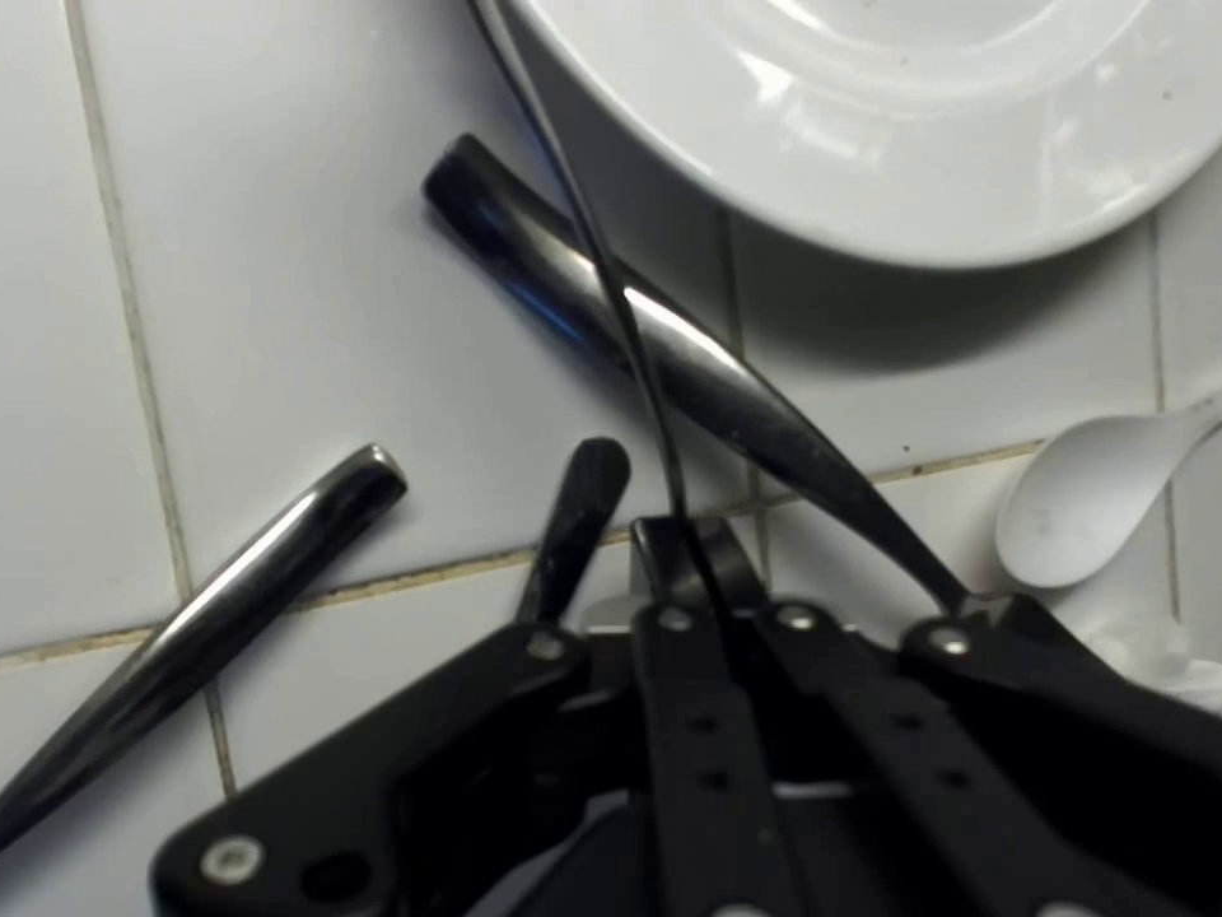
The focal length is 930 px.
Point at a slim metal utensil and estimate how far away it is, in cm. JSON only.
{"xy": [335, 511], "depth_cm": 16.0}
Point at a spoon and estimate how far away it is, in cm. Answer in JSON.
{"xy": [1081, 498], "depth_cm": 20.9}
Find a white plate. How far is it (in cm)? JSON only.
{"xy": [940, 131], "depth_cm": 17.9}
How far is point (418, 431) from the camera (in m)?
0.17
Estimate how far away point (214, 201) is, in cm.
15.7
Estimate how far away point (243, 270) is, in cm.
15.9
